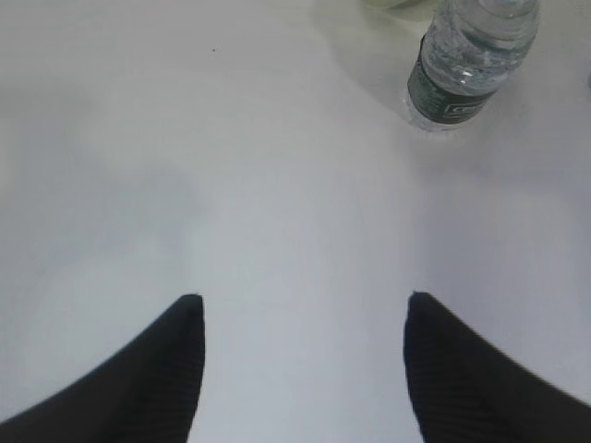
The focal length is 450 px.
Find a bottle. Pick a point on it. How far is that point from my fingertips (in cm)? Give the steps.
Where the fingertips would meet: at (304, 325), depth ≈ 12.0 cm
Bottle: at (476, 41), depth ≈ 25.7 cm
Forward = object depth − fingertip depth = 25.7 − 12.0 = 13.7 cm
Right of the fingertips ≈ 9.9 cm
Down from the fingertips ≈ -12.5 cm
Total distance = √(forward² + right² + down²) = √(13.7² + 9.9² + (-12.5)²) = 21.0 cm
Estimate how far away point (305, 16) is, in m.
0.402
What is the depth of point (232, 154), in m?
0.389
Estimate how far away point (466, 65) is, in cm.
27.5
